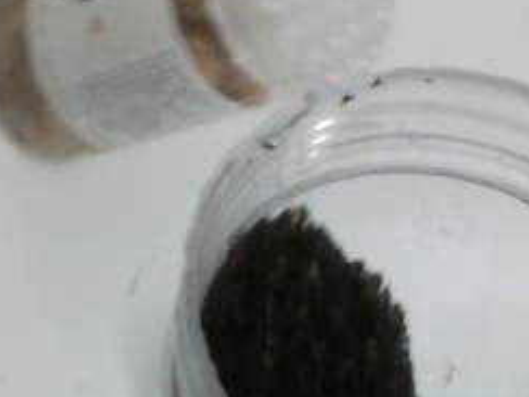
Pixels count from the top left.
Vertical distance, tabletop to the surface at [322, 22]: 11.9 cm
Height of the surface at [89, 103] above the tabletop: 4.5 cm
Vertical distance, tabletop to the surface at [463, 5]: 0.0 cm
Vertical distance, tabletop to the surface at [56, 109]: 3.1 cm
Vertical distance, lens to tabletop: 33.4 cm
